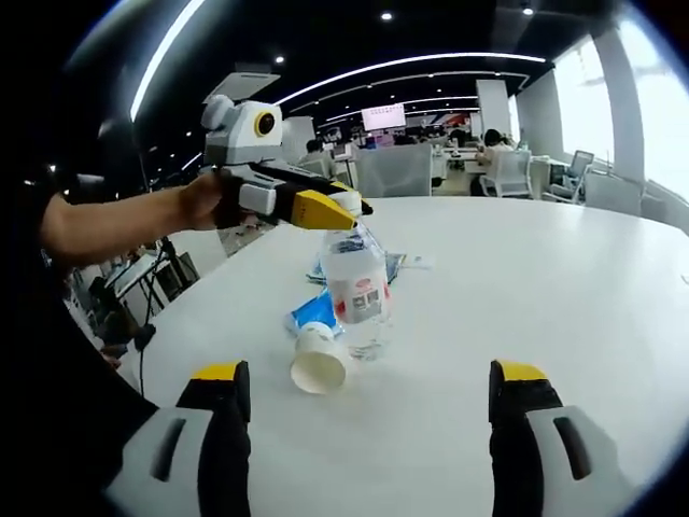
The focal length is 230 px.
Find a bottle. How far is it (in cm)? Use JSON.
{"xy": [352, 257], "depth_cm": 19.6}
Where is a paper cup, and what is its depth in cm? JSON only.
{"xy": [319, 365], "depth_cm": 25.3}
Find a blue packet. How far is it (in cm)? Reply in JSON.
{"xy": [317, 309], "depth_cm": 38.5}
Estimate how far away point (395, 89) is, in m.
4.598
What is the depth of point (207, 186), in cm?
17.6
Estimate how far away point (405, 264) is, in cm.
52.4
